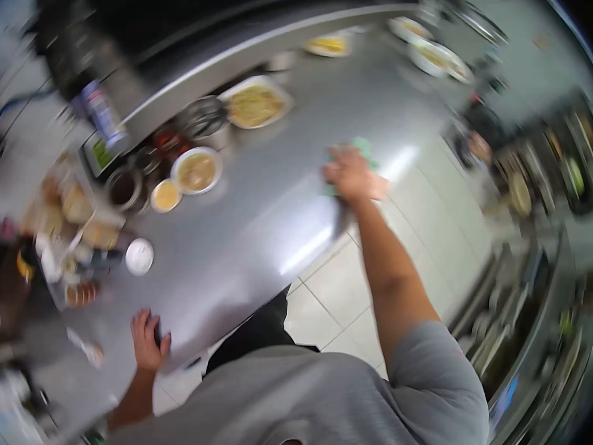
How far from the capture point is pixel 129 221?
0.470 m

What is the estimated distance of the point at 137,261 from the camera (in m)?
0.450

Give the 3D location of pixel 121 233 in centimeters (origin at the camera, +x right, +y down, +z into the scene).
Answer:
(-43.1, 2.4, 46.5)

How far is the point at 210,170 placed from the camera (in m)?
0.480

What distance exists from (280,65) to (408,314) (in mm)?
710

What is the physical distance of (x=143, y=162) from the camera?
1.394 ft

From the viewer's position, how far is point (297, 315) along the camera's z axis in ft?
4.242

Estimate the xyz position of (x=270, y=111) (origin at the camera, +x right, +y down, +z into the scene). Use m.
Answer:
(-0.060, -0.271, 0.530)

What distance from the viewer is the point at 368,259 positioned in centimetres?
40.4

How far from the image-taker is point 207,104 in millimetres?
484

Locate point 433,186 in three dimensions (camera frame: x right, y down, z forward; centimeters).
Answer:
(106.2, -28.3, 158.8)

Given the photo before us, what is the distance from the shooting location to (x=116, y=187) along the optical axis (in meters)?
0.416

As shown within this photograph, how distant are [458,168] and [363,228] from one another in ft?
5.687

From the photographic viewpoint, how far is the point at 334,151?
0.557 m
